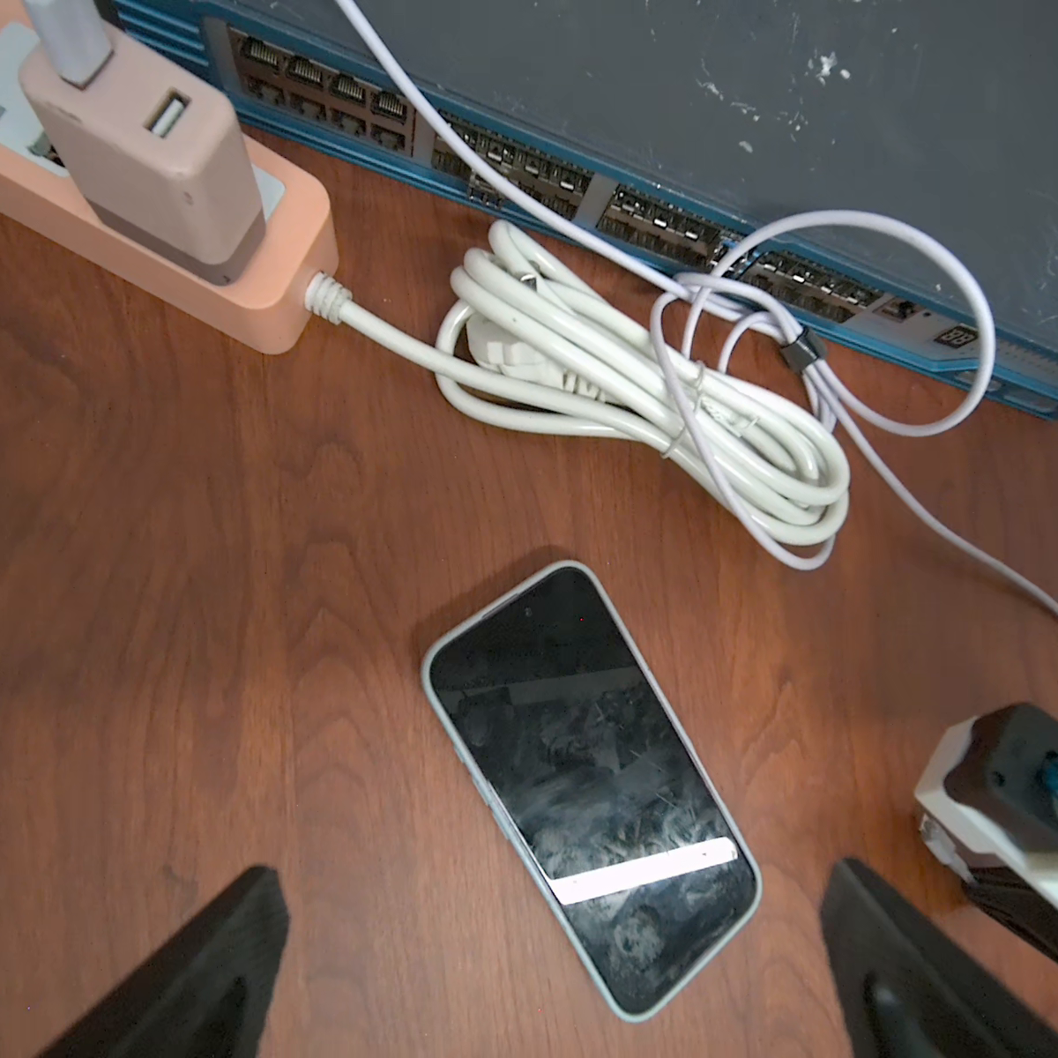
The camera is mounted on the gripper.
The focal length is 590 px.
Input: How wide does the phone near [547, 696] measure?
Output: Best guess: 7.4 cm.
Input: Length of the phone near [547, 696] (longest side)?
Output: I make the phone near [547, 696] about 15.3 cm.
Input: Estimate depth: the phone near [547, 696].
Output: The camera is 21.5 cm from the phone near [547, 696].
